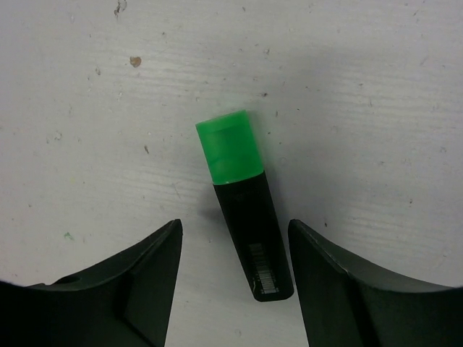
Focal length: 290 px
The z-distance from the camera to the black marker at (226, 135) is 13 cm.
